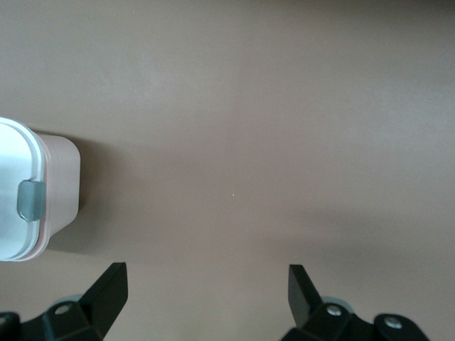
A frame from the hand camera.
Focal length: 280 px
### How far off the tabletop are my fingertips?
Around 41.5 centimetres.

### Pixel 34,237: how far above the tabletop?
Around 15.1 centimetres.

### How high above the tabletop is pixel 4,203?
Around 16.2 centimetres.

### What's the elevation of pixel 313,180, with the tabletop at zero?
Around 0.0 centimetres.

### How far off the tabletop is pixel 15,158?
Around 15.6 centimetres.

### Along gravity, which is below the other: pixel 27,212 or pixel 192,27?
Pixel 192,27.

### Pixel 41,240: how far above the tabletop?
Around 13.8 centimetres.

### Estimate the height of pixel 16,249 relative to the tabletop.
Around 16.1 centimetres.

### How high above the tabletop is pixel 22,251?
Around 15.8 centimetres.

